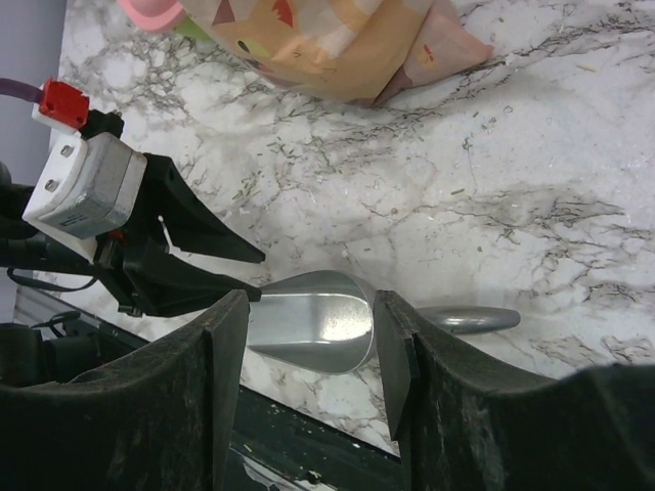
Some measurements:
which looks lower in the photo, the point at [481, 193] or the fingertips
The fingertips
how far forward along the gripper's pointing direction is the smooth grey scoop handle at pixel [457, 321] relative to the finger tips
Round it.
Around 0.04 metres
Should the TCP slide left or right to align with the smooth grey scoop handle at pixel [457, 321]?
Right
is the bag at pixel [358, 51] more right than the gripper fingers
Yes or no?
Yes
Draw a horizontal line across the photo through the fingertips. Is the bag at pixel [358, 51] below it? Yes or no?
No
